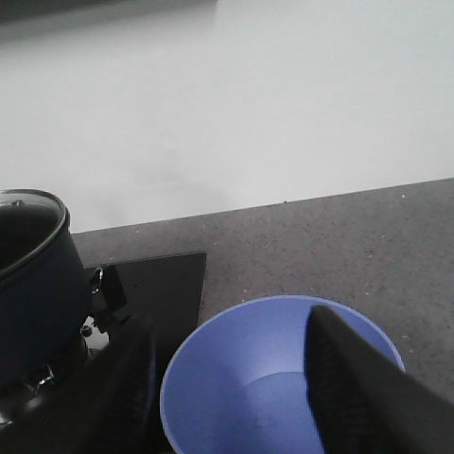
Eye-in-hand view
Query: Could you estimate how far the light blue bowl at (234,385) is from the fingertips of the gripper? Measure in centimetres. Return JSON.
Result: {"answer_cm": 25.9}
